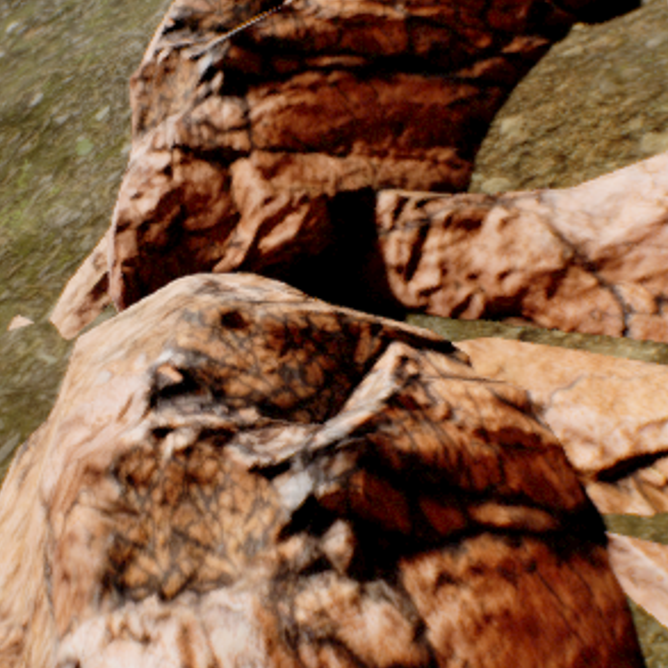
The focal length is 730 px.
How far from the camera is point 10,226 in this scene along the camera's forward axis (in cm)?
3199

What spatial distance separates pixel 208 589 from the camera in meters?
11.8

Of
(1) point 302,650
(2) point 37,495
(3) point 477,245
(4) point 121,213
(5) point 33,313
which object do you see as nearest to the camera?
(1) point 302,650

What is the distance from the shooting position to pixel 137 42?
3854 centimetres

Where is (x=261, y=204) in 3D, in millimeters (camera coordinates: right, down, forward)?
(-2246, -3847, 21230)

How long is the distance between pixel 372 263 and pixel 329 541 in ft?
35.2

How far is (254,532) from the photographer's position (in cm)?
1224

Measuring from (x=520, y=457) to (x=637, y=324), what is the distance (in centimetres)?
480

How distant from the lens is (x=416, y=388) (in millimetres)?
15219

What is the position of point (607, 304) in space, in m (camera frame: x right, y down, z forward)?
(5.99, -0.76, 18.32)

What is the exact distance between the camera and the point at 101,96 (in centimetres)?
3654

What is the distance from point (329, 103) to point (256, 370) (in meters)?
11.0

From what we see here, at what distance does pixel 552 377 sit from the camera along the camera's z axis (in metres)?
17.7

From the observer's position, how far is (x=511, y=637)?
12347 mm

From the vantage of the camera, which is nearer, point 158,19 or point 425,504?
point 425,504

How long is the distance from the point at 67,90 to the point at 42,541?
3145cm

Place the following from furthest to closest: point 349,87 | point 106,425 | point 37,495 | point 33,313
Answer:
point 33,313, point 349,87, point 37,495, point 106,425

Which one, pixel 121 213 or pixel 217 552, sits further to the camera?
pixel 121 213

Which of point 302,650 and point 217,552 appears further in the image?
point 217,552

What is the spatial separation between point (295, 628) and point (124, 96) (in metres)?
31.3

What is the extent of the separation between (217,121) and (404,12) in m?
7.41

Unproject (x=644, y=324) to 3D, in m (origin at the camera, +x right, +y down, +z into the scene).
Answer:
(6.59, -0.28, 17.93)

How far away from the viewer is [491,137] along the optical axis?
77.2ft
